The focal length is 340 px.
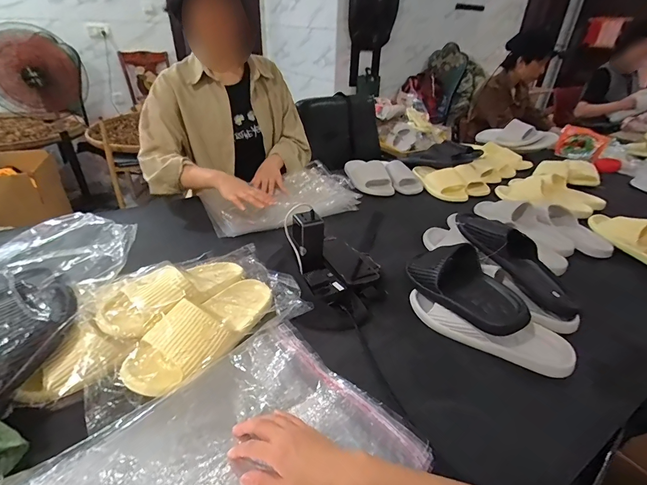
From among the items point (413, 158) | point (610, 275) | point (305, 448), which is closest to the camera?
point (305, 448)

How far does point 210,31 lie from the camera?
1.003 metres

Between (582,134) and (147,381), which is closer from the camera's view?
(147,381)

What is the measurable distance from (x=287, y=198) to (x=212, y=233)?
0.992ft

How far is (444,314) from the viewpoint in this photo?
597 millimetres

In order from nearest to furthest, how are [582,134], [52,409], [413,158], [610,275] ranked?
[52,409], [610,275], [413,158], [582,134]

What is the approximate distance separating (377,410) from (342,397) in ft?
0.162

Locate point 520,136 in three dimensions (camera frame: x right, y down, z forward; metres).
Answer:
(0.913, -0.490, 1.580)

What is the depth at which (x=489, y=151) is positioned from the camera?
4.726 ft

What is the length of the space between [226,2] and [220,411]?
105.7cm

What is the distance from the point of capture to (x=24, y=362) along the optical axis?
44.3 cm

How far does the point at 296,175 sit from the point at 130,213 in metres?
0.500

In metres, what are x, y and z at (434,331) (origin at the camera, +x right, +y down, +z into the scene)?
(0.199, 0.158, 0.609)

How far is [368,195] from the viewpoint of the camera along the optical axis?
1057 millimetres

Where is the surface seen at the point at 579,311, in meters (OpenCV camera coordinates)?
(0.481, 0.131, 0.640)

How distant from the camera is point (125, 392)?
0.459 meters

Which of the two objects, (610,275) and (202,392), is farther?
(610,275)

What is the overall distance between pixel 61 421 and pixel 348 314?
0.435 meters

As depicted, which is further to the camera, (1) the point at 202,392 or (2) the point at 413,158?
(2) the point at 413,158

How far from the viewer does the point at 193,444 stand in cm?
42.3

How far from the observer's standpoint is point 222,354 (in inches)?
20.23

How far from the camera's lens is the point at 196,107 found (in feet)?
3.492

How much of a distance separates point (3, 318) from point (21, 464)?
181 mm
